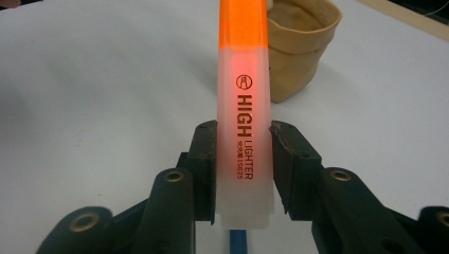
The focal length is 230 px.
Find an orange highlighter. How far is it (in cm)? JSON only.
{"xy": [244, 139], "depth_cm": 8.4}
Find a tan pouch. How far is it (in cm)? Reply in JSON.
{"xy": [303, 19], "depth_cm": 21.1}
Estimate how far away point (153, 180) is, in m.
0.17
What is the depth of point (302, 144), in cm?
8.0
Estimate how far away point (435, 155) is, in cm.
19.6
